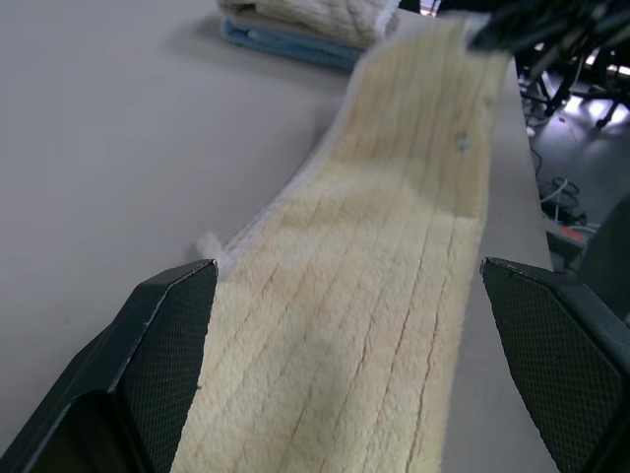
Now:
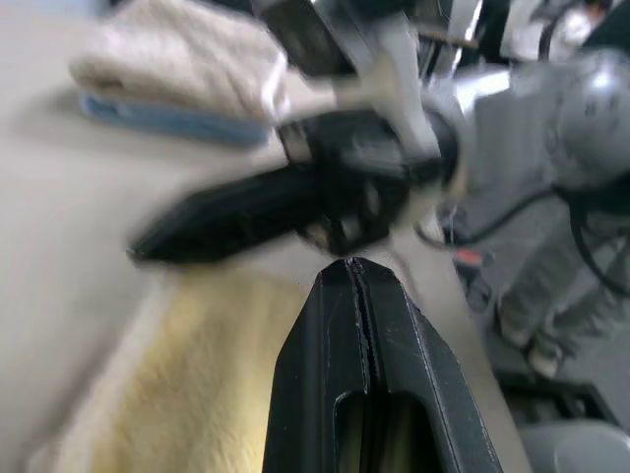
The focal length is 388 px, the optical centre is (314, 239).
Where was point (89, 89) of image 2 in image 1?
[228, 12]
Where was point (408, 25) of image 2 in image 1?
out of view
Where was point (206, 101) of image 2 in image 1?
[325, 24]
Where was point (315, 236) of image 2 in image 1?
moved
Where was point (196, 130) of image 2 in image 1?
[312, 53]
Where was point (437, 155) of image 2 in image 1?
moved
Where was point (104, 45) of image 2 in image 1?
out of view
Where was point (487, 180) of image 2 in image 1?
moved
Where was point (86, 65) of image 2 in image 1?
out of view
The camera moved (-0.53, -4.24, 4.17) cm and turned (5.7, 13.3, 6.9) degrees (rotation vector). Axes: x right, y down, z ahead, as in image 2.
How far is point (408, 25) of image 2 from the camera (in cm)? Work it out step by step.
Same point in image 1: out of view, so can't triangulate
Depth ~ 13.4 cm
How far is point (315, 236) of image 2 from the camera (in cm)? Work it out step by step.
Same point in image 1: it moved, so can't triangulate
Depth ~ 16.3 cm
